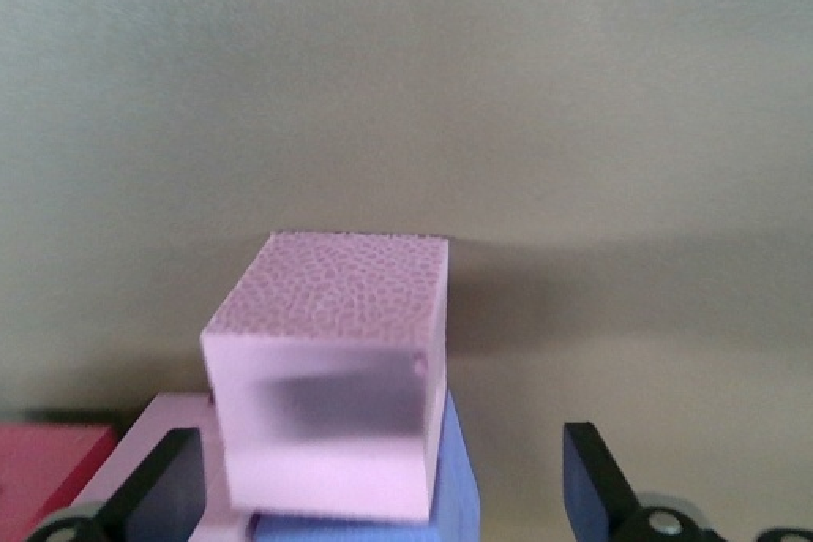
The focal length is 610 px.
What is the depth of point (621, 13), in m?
0.171
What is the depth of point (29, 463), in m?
0.231
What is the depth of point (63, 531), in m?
0.103
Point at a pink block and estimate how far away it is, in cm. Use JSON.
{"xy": [324, 346], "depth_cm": 15.7}
